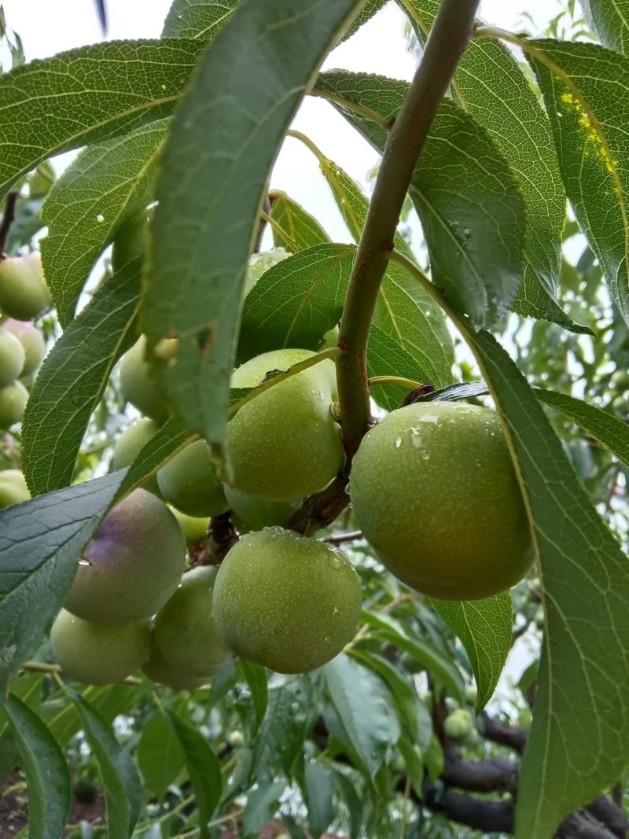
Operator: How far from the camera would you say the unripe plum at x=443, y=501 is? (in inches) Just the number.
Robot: 9.9
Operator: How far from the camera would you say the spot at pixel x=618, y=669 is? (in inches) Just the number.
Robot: 9.3
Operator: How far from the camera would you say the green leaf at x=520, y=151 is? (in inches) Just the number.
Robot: 12.6
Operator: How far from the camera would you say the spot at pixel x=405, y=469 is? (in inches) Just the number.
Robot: 10.0
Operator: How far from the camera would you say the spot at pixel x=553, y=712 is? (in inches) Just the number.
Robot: 9.4
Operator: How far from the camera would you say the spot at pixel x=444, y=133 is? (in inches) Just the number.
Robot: 10.3
